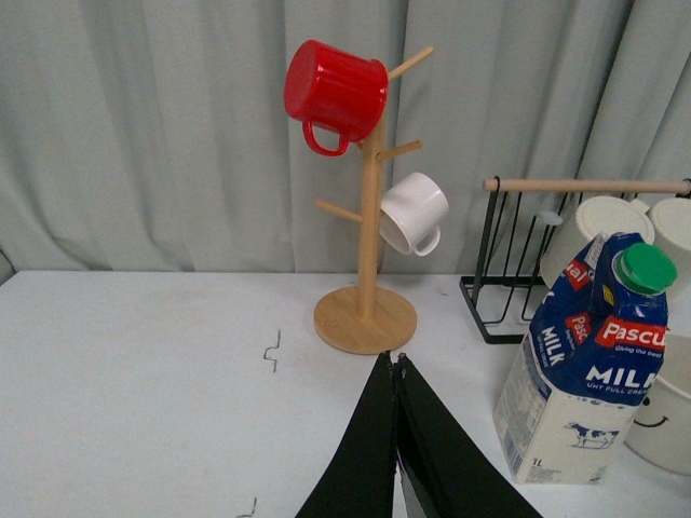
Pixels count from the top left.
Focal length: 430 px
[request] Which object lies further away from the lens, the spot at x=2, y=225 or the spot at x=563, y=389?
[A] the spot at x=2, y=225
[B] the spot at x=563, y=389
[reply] A
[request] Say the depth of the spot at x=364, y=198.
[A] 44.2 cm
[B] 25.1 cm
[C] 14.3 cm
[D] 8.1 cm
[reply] A
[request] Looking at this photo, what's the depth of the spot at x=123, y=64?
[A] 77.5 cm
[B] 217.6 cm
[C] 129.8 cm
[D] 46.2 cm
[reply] D
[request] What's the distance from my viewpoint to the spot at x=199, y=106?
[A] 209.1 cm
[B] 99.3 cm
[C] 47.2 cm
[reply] C
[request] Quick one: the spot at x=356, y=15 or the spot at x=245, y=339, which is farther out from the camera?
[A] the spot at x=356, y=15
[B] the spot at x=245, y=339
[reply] B
